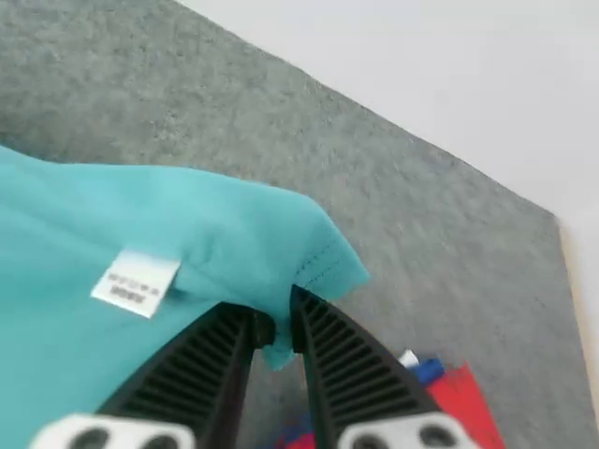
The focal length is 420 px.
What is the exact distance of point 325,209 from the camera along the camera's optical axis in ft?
1.223

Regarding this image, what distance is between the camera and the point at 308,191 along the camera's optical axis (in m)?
0.371

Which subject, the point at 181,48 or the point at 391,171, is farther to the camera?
the point at 391,171

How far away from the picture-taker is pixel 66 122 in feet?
0.954

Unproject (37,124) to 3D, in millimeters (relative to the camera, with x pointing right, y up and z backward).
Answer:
(-179, 66, -280)

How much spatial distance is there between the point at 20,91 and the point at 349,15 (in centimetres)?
27.2

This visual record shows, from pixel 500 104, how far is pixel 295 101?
21.5 centimetres

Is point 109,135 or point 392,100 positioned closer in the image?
point 109,135

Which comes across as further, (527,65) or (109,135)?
(527,65)

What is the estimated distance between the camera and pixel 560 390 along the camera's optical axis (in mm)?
424

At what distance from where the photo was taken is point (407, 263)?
15.53 inches

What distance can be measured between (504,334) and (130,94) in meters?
0.401

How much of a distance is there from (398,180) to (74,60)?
0.997ft

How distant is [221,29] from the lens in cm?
40.3

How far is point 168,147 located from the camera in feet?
1.053

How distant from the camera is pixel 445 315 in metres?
0.390

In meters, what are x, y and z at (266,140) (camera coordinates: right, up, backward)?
(-0.037, 0.074, -0.372)
